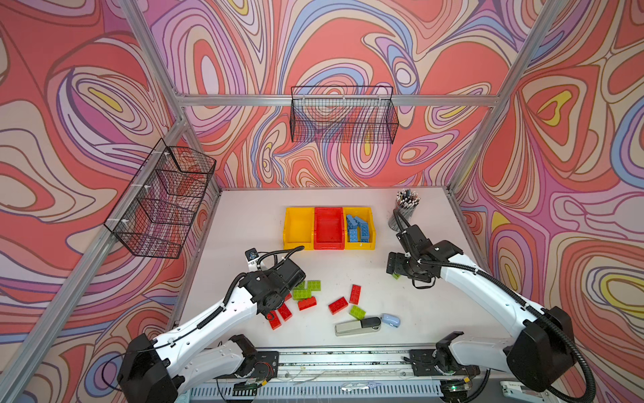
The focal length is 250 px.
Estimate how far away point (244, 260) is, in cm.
68.8
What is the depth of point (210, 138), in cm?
105.6
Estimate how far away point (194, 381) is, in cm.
50.7
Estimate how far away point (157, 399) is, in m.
0.397
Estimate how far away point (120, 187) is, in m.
0.663
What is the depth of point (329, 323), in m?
0.822
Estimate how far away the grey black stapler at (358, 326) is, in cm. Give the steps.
Actual size ≈ 15.3 cm
Edge pixels: (334, 331), (381, 322)
Apparent size = √((381 - 334)² + (331 - 322)²) = 48 px
Depth = focal length × actual size / apparent size = 250 × 15.3 / 48 = 79.7 cm
